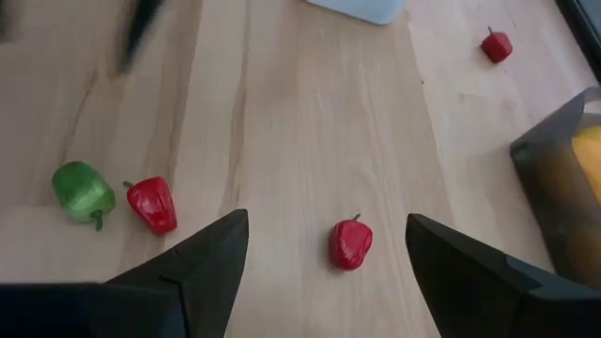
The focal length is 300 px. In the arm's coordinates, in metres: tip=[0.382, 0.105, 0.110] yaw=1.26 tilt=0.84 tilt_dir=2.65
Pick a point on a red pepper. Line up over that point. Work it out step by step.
Red pepper: pixel (148, 195)
Going straight down, the gripper lands at: (283, 272)
Gap right in the picture ≈ -0.091 m
Gap up in the picture ≈ 0.039 m
Picture right, in the arm's axes = (cos(yaw), sin(yaw)) = (cos(1.26), sin(1.26)) = (0.306, 0.952)
Picture up, in the arm's axes = (-sin(yaw), cos(yaw)) = (-0.952, 0.306)
Move = gap right × picture right + gap up × picture up = -0.091 × (0.306, 0.952) + 0.039 × (-0.952, 0.306) = (-0.065, -0.075) m
New position = tip + move = (0.382, 0.105) + (-0.065, -0.075) = (0.317, 0.030) m
Distance to move = √((-0.065)² + (-0.075)²) = 0.099 m
Already lined up (within 0.02 m)? 0.099 ≥ 0.02, so no
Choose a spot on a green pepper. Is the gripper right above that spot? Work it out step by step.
Green pepper: pixel (84, 192)
Going straight down, the gripper lands at: (283, 272)
Gap right in the picture ≈ -0.127 m
Gap up in the picture ≈ 0.037 m
Picture right, in the arm's axes = (cos(yaw), sin(yaw)) = (cos(1.26), sin(1.26)) = (0.306, 0.952)
Picture up, in the arm's axes = (-sin(yaw), cos(yaw)) = (-0.952, 0.306)
Move = gap right × picture right + gap up × picture up = -0.127 × (0.306, 0.952) + 0.037 × (-0.952, 0.306) = (-0.074, -0.110) m
New position = tip + move = (0.382, 0.105) + (-0.074, -0.110) = (0.308, -0.005) m
Distance to move = √((-0.074)² + (-0.110)²) = 0.133 m
Lined up (within 0.02 m)? 0.133 ≥ 0.02, so no
